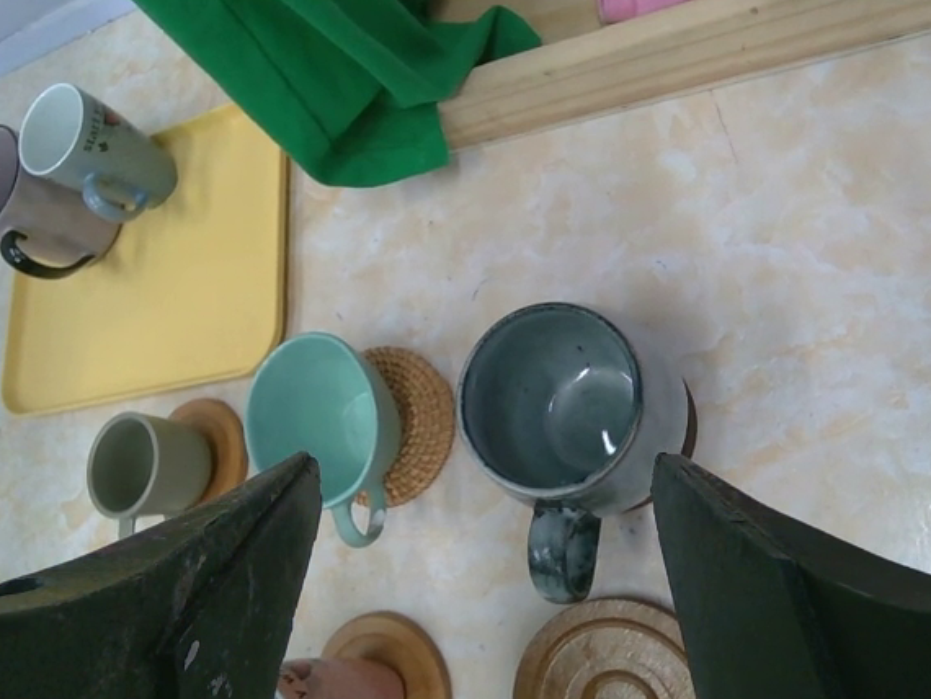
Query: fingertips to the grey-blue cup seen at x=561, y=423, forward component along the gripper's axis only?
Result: 117 mm.
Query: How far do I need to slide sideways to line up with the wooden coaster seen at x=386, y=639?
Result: Left by 63 mm.
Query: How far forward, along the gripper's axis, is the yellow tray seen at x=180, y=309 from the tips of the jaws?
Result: 273 mm.
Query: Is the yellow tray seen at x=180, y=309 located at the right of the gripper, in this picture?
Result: No.
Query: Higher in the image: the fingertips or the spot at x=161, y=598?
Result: The fingertips.
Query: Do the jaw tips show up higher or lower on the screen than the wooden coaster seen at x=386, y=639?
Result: Higher.
